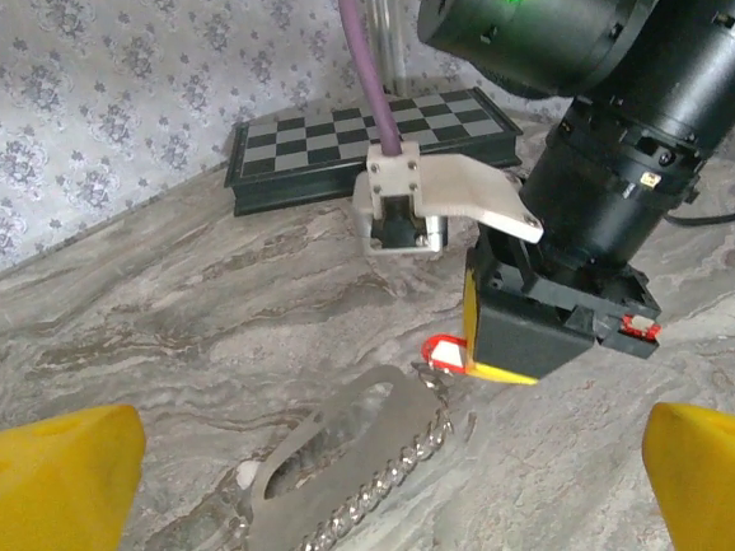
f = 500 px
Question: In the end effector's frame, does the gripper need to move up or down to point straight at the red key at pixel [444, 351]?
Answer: The gripper should go down.

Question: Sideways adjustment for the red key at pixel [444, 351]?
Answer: Roughly 0.029m to the right.

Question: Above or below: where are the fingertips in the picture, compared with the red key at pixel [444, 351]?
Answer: The fingertips appear below the red key at pixel [444, 351] in the picture.

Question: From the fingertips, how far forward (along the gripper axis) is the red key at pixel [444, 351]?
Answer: Around 0.150m forward.

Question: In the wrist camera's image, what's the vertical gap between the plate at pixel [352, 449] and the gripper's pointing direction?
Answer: I'd say 0.189m down.

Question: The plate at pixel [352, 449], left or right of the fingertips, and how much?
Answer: My estimate is 0.024m to the left.

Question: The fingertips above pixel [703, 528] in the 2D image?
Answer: Yes.

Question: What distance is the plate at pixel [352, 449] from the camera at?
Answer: I'd say 0.326m.

